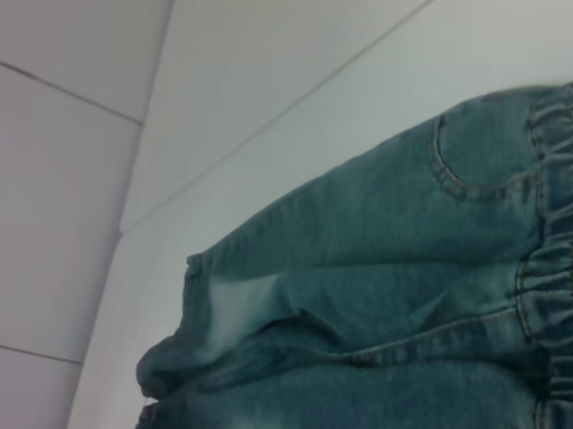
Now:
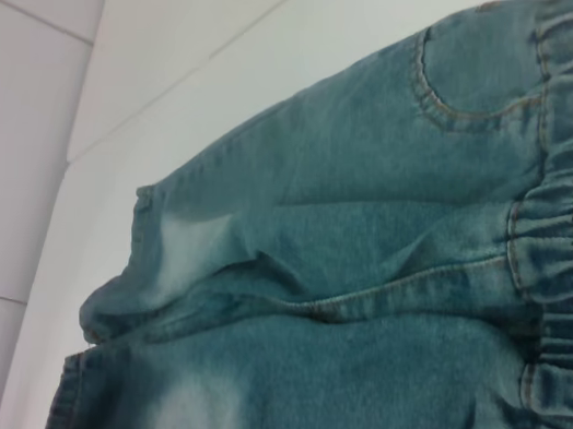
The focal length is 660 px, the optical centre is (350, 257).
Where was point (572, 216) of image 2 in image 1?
[570, 272]
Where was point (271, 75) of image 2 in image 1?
[304, 152]
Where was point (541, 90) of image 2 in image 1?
[538, 166]
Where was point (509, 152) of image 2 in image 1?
[515, 218]
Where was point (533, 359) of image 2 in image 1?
[544, 396]
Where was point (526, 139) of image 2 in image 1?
[527, 207]
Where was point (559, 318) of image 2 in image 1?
[564, 359]
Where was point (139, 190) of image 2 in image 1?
[189, 259]
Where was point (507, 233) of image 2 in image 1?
[517, 288]
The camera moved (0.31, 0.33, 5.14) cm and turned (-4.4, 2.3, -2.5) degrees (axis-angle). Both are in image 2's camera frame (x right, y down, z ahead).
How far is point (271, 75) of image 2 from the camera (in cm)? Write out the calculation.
Same point in image 1: (304, 152)
Lens distortion: small
Without the rotation = (304, 152) rotated by (4.4, -2.3, 2.5) degrees = (282, 96)
Disparity in y = 96 − 75 = 21 px
Pixels from centre = 96 − 257 = -161 px
Depth = (focal length × move down − pixels from centre × move ahead) / disparity = (660 × 0.33 − (-161) × 5.14) / 21 = (217.8 − (-827.54)) / 21 = 1045.34 / 21 = 49.8 cm
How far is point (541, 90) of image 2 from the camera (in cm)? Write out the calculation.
Same point in image 1: (538, 166)
Lens distortion: small
Without the rotation = (538, 166) rotated by (4.4, -2.3, 2.5) degrees = (517, 123)
Disparity in y = 123 − 90 = 33 px
Pixels from centre = 123 − 257 = -134 px
Depth = (focal length × move down − pixels from centre × move ahead) / disparity = (660 × 0.33 − (-134) × 5.14) / 33 = (217.8 − (-688.76)) / 33 = 906.56 / 33 = 27.5 cm
